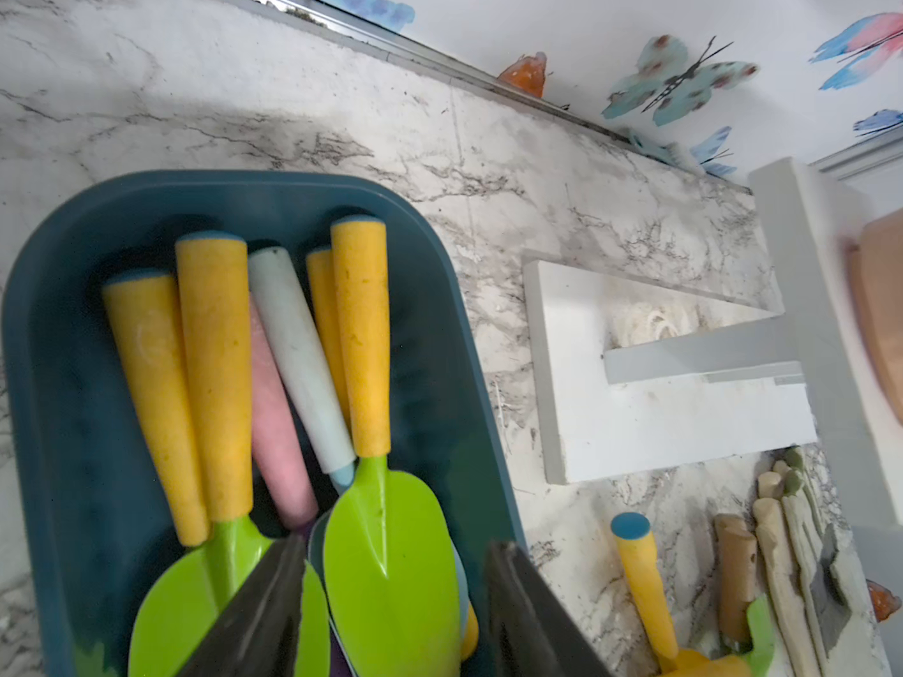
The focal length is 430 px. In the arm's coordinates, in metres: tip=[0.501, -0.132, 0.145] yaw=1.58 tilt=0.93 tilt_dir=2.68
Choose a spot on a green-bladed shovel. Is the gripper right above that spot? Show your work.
Green-bladed shovel: pixel (388, 584)
Going straight down, the gripper lands at: (253, 517)
Offset right in the picture ~ 0.057 m
Offset up in the picture ~ -0.027 m
Picture right, in the arm's axes = (cos(yaw), sin(yaw)) = (cos(1.58), sin(1.58)) = (-0.009, 1.000)
Picture up, in the arm's axes = (-sin(yaw), cos(yaw)) = (-1.000, -0.009)
Move = offset right * picture right + offset up * picture up = 0.057 * (-0.009, 1.000) + (-0.027) * (-1.000, -0.009) = (0.026, 0.057) m
New position = tip + move = (0.501, -0.132) + (0.026, 0.057) = (0.527, -0.075) m
Length of the move = sqrt(0.026**2 + 0.057**2) = 0.063 m
Lined up (within 0.02 m)? 0.063 >= 0.02, so no
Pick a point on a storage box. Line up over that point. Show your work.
Storage box: pixel (41, 338)
Going straight down, the gripper lands at: (253, 517)
Offset right in the picture ~ -0.081 m
Offset up in the picture ~ 0.053 m
Picture right, in the arm's axes = (cos(yaw), sin(yaw)) = (cos(1.58), sin(1.58)) = (-0.009, 1.000)
Picture up, in the arm's axes = (-sin(yaw), cos(yaw)) = (-1.000, -0.009)
Move = offset right * picture right + offset up * picture up = -0.081 * (-0.009, 1.000) + 0.053 * (-1.000, -0.009) = (-0.052, -0.081) m
New position = tip + move = (0.501, -0.132) + (-0.052, -0.081) = (0.449, -0.213) m
Length of the move = sqrt((-0.052)**2 + (-0.081)**2) = 0.096 m
Lined up to begin with (within 0.02 m)? 0.096 >= 0.02, so no
